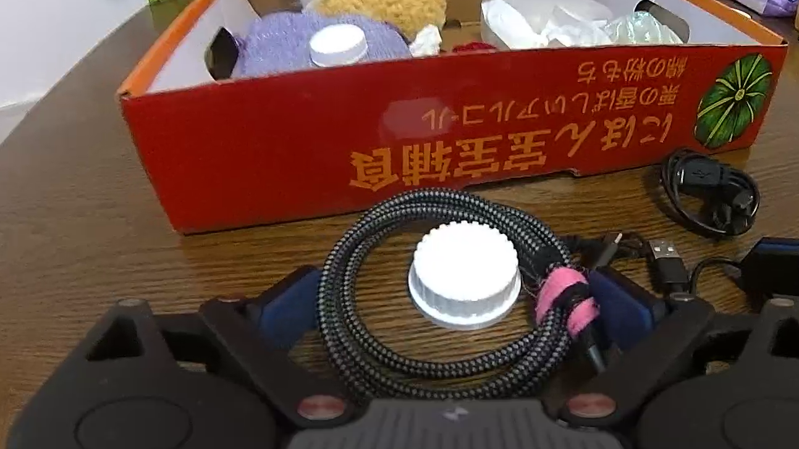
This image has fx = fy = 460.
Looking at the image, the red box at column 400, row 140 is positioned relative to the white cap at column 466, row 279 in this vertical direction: up.
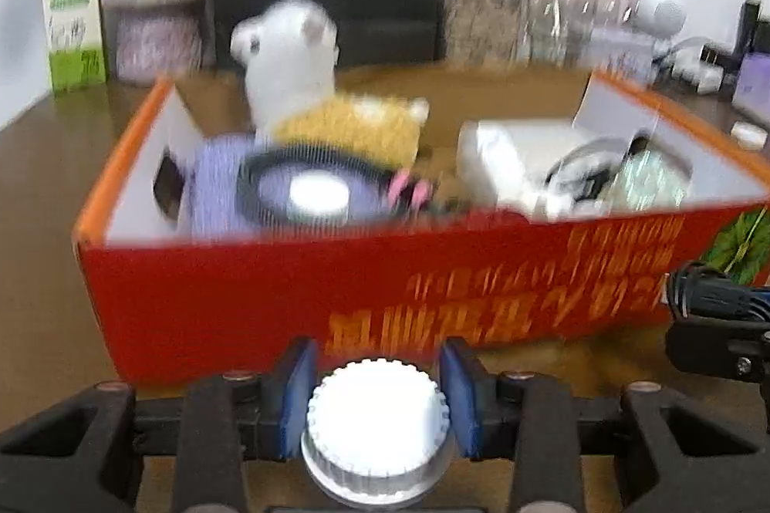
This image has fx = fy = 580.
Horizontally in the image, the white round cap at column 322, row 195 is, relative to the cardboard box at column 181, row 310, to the right.
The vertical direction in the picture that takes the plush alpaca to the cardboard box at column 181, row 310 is down.
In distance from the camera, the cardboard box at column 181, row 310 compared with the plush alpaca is closer.
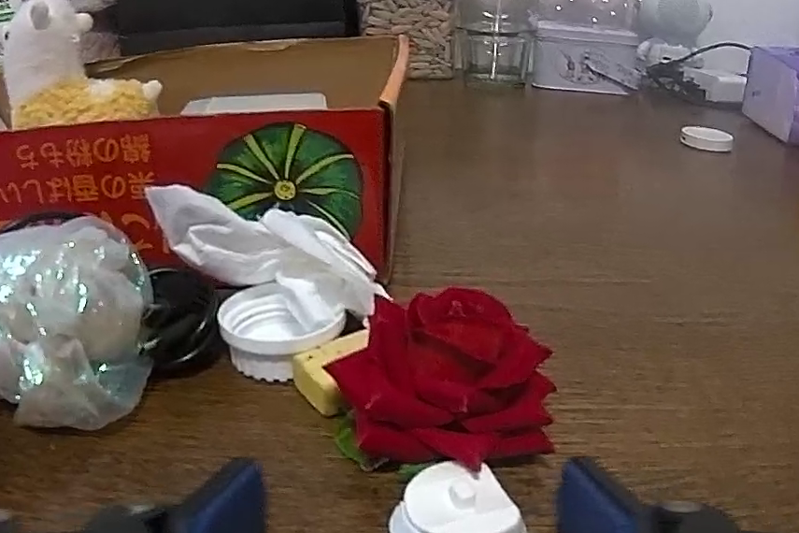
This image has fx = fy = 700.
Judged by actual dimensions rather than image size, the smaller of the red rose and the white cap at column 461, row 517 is the white cap.
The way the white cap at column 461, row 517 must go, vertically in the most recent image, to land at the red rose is up.
